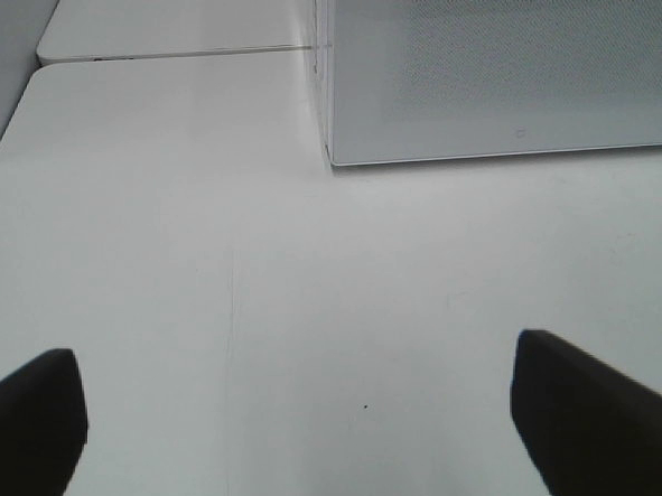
### right of the claw: the microwave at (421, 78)? Return a boolean.
true

### Vertical offset of the microwave w.r.t. gripper axis, tool frame.
up by 0.037 m

### Report the distance the microwave lies ahead of the fingertips along the gripper's heading.
about 0.375 m

